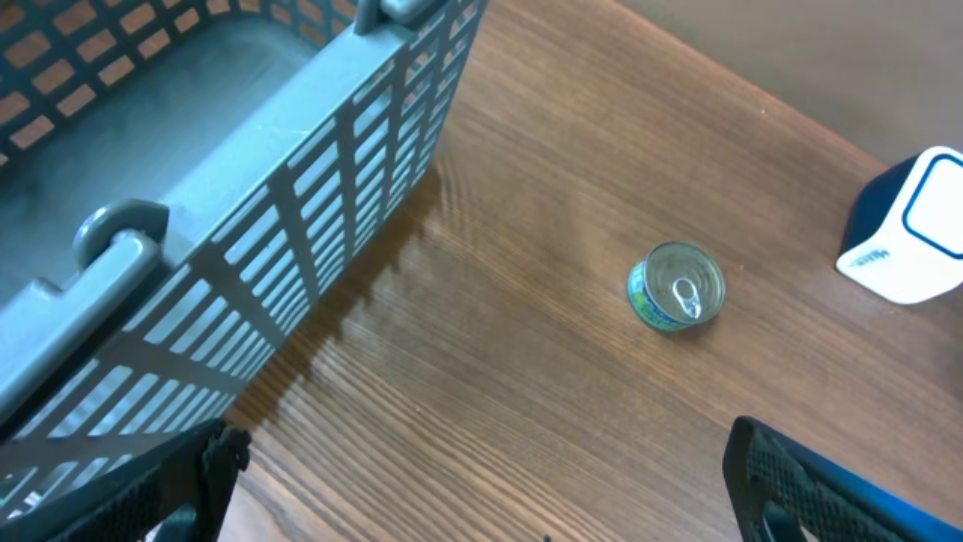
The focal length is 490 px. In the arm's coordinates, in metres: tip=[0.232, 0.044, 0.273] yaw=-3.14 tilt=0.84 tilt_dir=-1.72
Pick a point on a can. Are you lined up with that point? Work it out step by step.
Can: pixel (677, 285)
Where the gripper would land, going straight down: (410, 457)
Error right in the picture ≈ 0.216 m
Error up in the picture ≈ 0.141 m
Picture right, in the arm's axes = (cos(yaw), sin(yaw)) = (cos(-3.14), sin(-3.14)) = (-1.000, -0.002)
Picture up, in the arm's axes = (-sin(yaw), cos(yaw)) = (0.002, -1.000)
Move = error right * picture right + error up * picture up = 0.216 * (-1.000, -0.002) + 0.141 * (0.002, -1.000) = (-0.216, -0.141) m
Target = tip + move = (0.232, 0.044) + (-0.216, -0.141) = (0.016, -0.097) m
Length of the move = sqrt((-0.216)^2 + (-0.141)^2) = 0.258 m
Lined up (within 0.02 m)? 0.258 >= 0.02, so no
